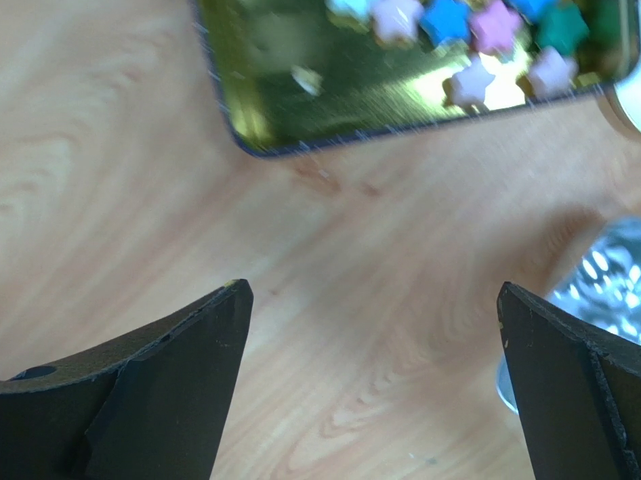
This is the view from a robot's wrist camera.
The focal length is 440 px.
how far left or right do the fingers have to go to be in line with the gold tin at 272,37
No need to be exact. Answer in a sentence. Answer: The sideways correction needed to align the end effector with the gold tin at 272,37 is 0.05 m to the left.
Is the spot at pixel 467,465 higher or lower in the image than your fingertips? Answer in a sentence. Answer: In the image, the spot at pixel 467,465 appears lower than the fingertips.
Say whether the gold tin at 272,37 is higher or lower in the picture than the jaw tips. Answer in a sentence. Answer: The gold tin at 272,37 is higher in the picture.
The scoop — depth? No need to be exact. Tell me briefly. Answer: The scoop sits 0.20 m from the camera.
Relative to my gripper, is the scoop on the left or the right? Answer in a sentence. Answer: Aligning the TCP with the scoop requires a shift to the right.
